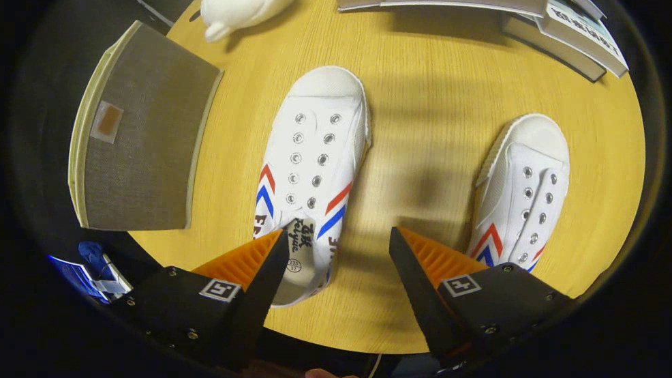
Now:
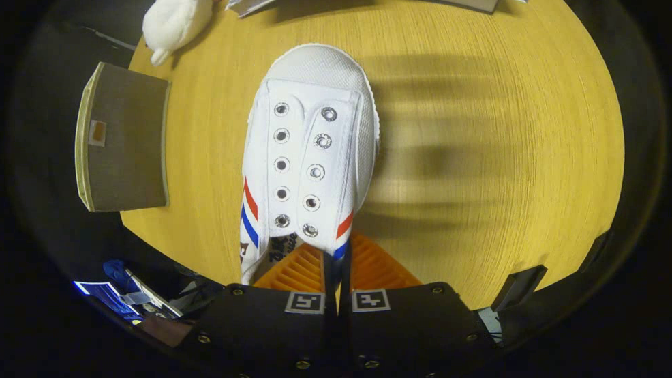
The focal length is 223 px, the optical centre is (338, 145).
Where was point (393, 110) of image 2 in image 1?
hidden
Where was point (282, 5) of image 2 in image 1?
[402, 12]
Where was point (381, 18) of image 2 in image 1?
[516, 63]
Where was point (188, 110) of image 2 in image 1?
[245, 112]
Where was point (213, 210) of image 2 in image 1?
hidden
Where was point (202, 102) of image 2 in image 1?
[270, 107]
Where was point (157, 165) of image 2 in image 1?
[183, 174]
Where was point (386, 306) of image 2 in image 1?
on the gripper
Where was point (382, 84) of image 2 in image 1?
hidden
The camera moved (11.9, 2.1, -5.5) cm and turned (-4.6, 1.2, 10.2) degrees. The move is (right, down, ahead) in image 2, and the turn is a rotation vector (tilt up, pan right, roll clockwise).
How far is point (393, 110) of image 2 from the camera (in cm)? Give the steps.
In image 1: hidden, so can't triangulate
Depth by eye: about 21.3 cm
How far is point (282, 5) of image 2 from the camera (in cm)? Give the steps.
In image 1: (402, 12)
Lens distortion: too large to triangulate
Depth by eye: about 25.8 cm
